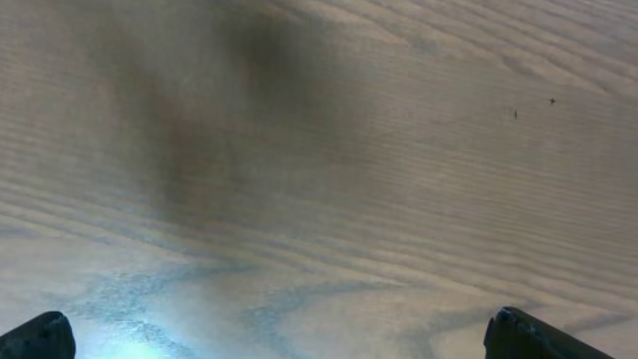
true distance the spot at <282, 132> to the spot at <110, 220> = 12.8 cm
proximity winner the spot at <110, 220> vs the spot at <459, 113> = The spot at <110, 220>
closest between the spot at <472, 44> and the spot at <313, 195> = The spot at <313, 195>
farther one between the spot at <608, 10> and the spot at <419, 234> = The spot at <608, 10>
